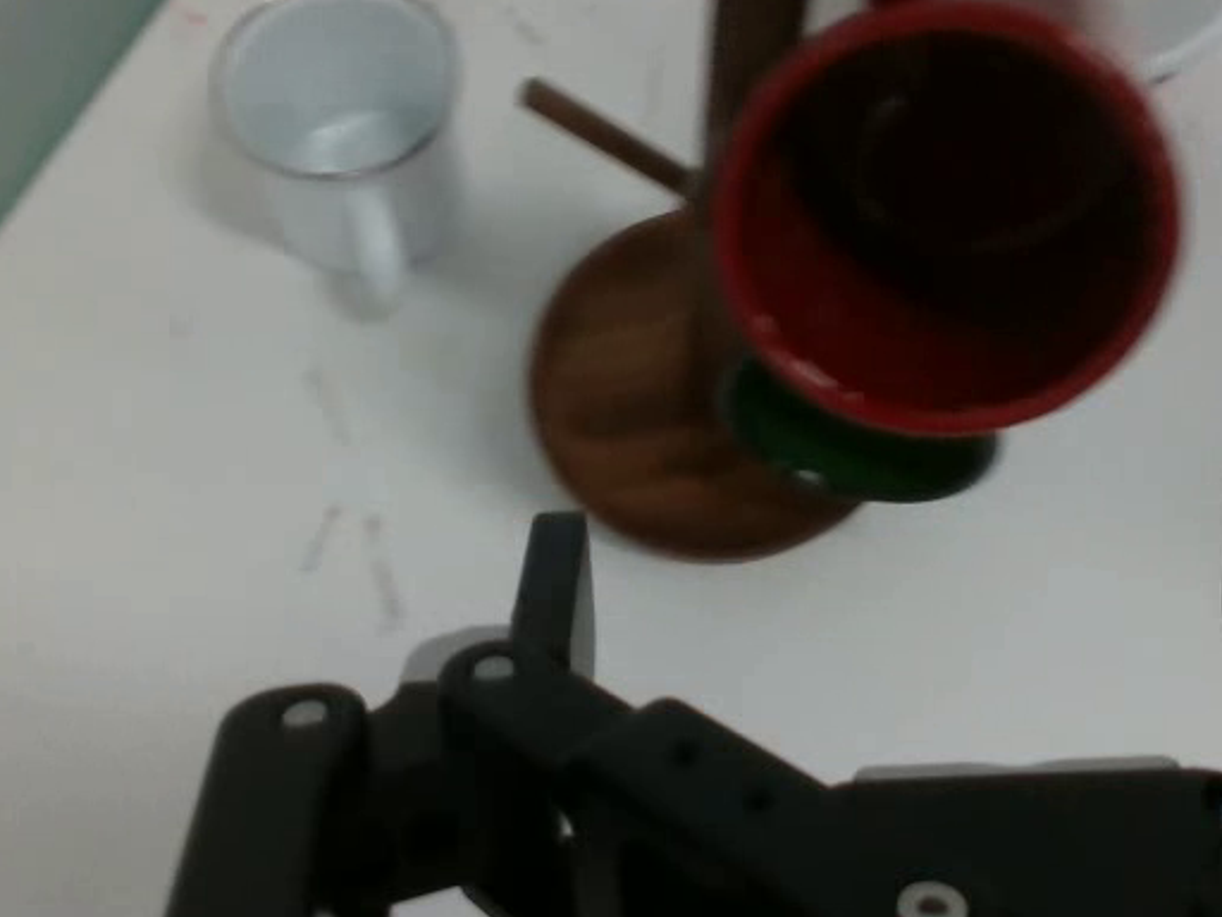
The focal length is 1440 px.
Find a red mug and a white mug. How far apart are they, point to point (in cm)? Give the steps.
Red mug: pixel (948, 197), depth ≈ 39.9 cm
White mug: pixel (335, 84), depth ≈ 57.0 cm
Offset in the image plane ≈ 21.8 cm
Depth offset = 57.0 - 39.9 = 17.1 cm
Total distance = √(offset in the image plane² + depth offset²) = √(21.8² + 17.1²) = 27.7 cm
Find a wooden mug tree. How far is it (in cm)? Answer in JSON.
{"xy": [636, 347], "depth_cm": 54.7}
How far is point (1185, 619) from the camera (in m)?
0.530
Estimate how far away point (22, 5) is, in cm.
76.2
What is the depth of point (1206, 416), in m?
0.563
